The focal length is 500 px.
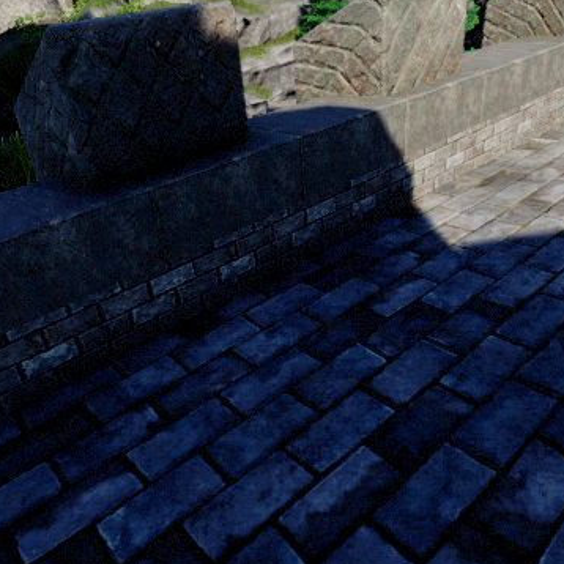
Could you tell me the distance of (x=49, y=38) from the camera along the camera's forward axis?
2.74 metres

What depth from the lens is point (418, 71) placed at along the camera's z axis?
5.07 m

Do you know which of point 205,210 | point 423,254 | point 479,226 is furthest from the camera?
point 479,226

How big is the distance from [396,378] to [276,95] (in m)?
40.2

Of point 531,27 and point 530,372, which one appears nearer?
point 530,372

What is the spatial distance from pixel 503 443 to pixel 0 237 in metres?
2.83

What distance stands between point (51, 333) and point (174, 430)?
1000 mm

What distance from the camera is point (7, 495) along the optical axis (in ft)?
8.10

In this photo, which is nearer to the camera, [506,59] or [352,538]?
[352,538]

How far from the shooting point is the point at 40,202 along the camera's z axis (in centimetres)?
312

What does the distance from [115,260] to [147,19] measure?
1.52 meters

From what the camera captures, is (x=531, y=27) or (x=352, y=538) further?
(x=531, y=27)

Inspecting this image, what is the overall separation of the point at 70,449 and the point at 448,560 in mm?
1933

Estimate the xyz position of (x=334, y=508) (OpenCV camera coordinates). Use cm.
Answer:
(23, 102, 234)

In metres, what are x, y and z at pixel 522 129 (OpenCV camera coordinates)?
(2.94, -1.89, 6.41)

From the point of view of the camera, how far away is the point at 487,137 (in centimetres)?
589

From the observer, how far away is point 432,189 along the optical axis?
17.9 ft

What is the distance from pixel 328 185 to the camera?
4.30 m

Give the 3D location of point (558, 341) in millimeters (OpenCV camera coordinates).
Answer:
(1664, 352, 3204)

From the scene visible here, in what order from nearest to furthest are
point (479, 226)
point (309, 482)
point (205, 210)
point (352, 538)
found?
point (352, 538)
point (309, 482)
point (205, 210)
point (479, 226)

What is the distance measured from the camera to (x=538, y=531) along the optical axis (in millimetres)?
2196

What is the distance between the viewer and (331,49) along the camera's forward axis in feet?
16.6

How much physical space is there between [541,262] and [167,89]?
306 centimetres
